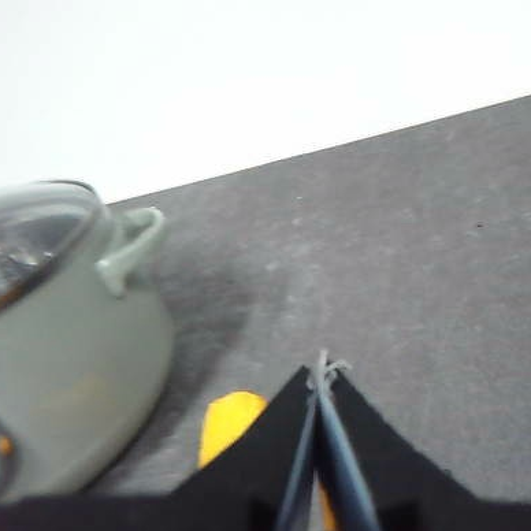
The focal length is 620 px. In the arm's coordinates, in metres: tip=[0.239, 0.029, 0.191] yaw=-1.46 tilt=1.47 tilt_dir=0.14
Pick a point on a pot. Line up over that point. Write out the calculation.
Pot: pixel (7, 345)
Spot straight below the gripper: below the image
Error right in the image ≈ -0.182 m
Error up in the image ≈ 0.155 m
Image right, in the arm's axes = (cos(yaw), sin(yaw)) = (cos(-1.46), sin(-1.46)) = (0.111, -0.994)
Image up, in the arm's axes = (-sin(yaw), cos(yaw)) = (0.994, 0.111)
Move = error right × image right + error up × image up = -0.182 × (0.111, -0.994) + 0.155 × (0.994, 0.111) = (0.134, 0.198) m
New position = tip + move = (0.239, 0.029) + (0.134, 0.198) = (0.373, 0.227) m
Distance to move = √(0.134² + 0.198²) = 0.239 m
Lined up to begin with (within 0.02 m)? 0.239 ≥ 0.02, so no
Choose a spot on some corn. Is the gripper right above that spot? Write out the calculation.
Corn: pixel (229, 426)
Spot straight below the gripper: below the image
Error right in the image ≈ -0.078 m
Error up in the image ≈ 0.128 m
Image right, in the arm's axes = (cos(yaw), sin(yaw)) = (cos(-1.46), sin(-1.46)) = (0.111, -0.994)
Image up, in the arm's axes = (-sin(yaw), cos(yaw)) = (0.994, 0.111)
Move = error right × image right + error up × image up = -0.078 × (0.111, -0.994) + 0.128 × (0.994, 0.111) = (0.119, 0.092) m
New position = tip + move = (0.239, 0.029) + (0.119, 0.092) = (0.358, 0.121) m
Distance to move = √(0.119² + 0.092²) = 0.150 m
Lined up (within 0.02 m)? 0.150 ≥ 0.02, so no
